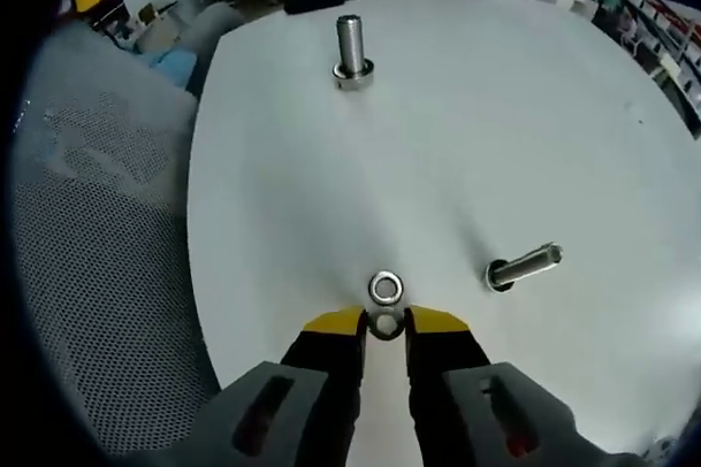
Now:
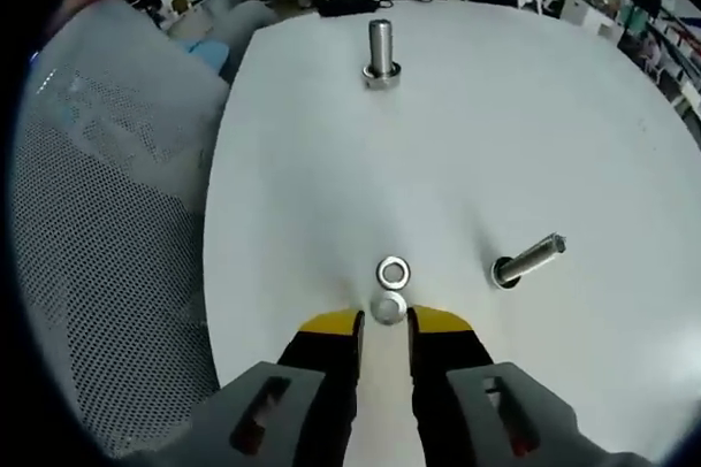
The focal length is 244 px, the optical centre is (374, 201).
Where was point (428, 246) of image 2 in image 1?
[419, 255]
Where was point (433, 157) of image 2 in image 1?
[415, 158]
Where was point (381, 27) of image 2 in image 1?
[350, 23]
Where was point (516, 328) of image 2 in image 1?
[513, 326]
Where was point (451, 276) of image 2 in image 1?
[445, 283]
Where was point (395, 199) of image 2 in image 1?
[380, 208]
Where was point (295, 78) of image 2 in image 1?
[264, 84]
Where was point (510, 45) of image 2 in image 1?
[485, 30]
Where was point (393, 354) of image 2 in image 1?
[394, 366]
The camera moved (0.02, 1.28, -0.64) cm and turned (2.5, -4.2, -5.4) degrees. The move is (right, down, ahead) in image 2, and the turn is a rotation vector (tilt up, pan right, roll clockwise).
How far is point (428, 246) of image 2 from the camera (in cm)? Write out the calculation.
In image 1: (419, 255)
Lens distortion: small
Without the rotation = (419, 255) rotated by (-2.5, 4.2, 5.4) degrees = (432, 272)
Parallax in y = 272 − 246 = 26 px
Pixels from centre = 272 − 201 = 71 px
Depth = (focal length × move down − pixels from centre × move ahead) ÷ parallax = (244 × 1.28 − 71 × (-0.64)) ÷ 26 = (312.32 − (-45.44)) ÷ 26 = 357.76 ÷ 26 = 13.8 cm
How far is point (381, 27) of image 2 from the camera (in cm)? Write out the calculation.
In image 1: (350, 23)
Lens distortion: too large to triangulate
Depth ≈ 15.7 cm
